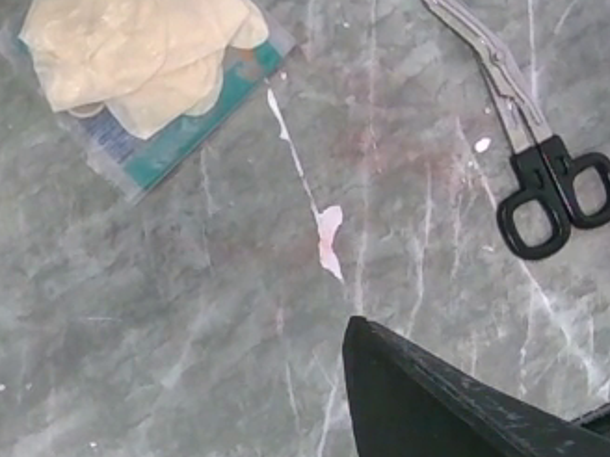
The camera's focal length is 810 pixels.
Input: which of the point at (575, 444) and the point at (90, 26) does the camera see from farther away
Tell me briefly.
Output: Farther: the point at (90, 26)
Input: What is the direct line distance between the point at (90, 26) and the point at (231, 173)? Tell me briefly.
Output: Around 0.083 meters.
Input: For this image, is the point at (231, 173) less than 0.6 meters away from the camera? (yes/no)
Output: yes
